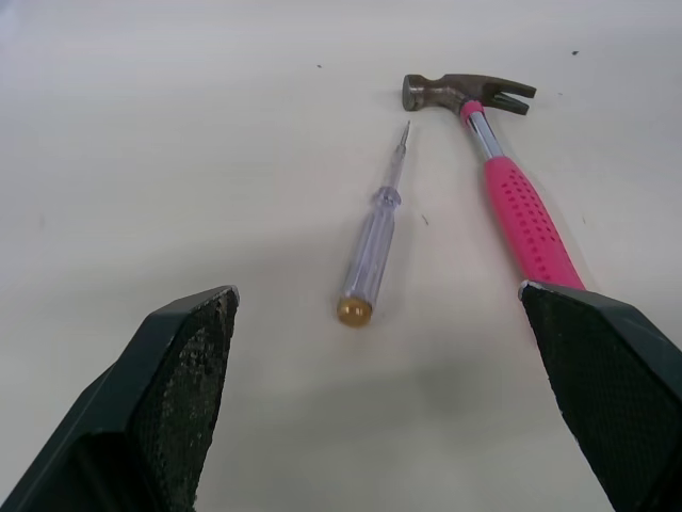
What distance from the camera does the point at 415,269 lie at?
0.157 meters

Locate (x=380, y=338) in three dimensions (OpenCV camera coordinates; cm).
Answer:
(1.3, 2.7, 14.0)

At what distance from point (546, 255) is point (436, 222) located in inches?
1.68

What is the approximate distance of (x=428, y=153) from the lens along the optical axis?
19.8 centimetres

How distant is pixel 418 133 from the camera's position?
20.7cm

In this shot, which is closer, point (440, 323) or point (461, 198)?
point (440, 323)

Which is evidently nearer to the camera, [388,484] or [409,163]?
[388,484]

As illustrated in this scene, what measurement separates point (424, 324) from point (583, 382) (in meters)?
0.067

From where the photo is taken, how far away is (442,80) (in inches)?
8.59

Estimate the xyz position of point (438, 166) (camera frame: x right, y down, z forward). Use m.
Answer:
(0.044, -0.042, 0.191)

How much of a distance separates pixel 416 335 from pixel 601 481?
7.1cm

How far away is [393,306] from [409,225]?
0.039 m

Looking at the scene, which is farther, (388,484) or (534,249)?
(534,249)

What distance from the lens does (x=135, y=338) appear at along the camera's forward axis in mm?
68

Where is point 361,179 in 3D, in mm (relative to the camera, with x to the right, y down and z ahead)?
(8, -35, 185)

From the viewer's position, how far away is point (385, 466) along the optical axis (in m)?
0.110

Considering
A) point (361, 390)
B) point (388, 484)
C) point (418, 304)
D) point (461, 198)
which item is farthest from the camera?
point (461, 198)

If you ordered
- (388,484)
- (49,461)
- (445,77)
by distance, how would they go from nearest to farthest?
(49,461), (388,484), (445,77)

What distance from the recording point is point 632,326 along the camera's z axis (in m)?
0.070

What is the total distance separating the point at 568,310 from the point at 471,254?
80 mm

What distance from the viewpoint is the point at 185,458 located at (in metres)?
0.070

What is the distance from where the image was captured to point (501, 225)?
0.557ft

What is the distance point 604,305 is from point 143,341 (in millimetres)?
80
